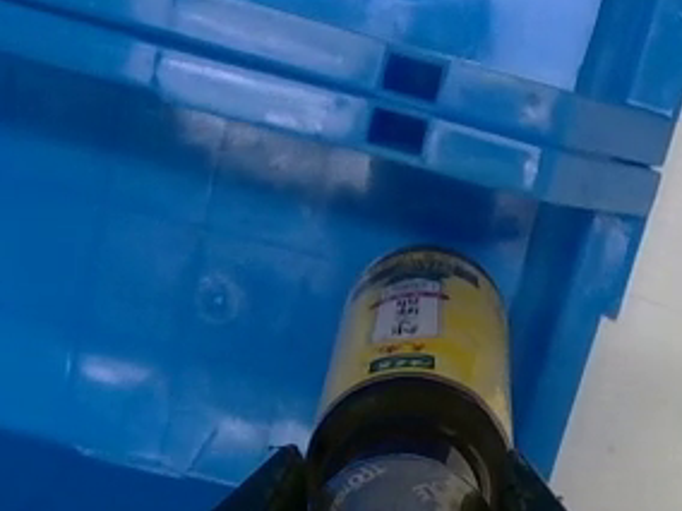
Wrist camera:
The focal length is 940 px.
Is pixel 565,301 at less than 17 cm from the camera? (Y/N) N.
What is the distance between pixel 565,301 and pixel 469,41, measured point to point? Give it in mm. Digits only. 89
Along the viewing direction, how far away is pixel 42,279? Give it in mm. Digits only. 316
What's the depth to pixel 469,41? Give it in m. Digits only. 0.290
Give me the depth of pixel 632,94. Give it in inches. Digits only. 9.3
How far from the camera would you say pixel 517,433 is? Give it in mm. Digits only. 263
